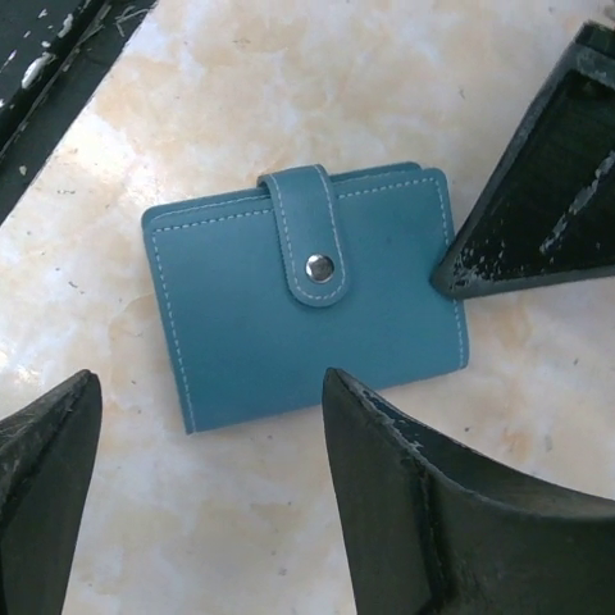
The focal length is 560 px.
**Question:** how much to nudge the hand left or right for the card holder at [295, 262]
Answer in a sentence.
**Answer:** With respect to the gripper tips, the lateral displacement of the card holder at [295, 262] is 27mm right.

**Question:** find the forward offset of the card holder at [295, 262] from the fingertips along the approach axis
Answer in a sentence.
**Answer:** The approach-axis offset between the TCP and the card holder at [295, 262] is 49mm.

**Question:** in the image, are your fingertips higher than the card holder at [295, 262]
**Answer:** No.

